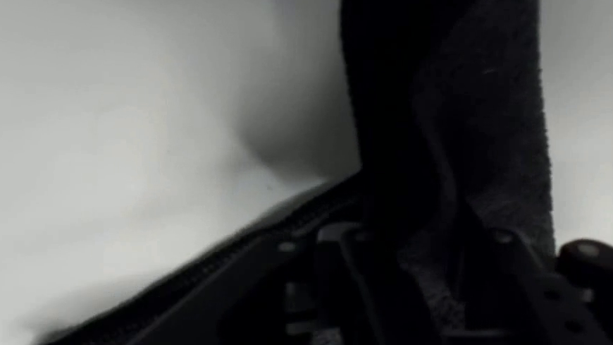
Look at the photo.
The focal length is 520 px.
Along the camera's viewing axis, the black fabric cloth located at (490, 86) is 14.8 centimeters out.
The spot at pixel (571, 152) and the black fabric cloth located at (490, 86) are 5.1 centimeters apart.
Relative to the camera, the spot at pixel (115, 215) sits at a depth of 16.9 centimeters.
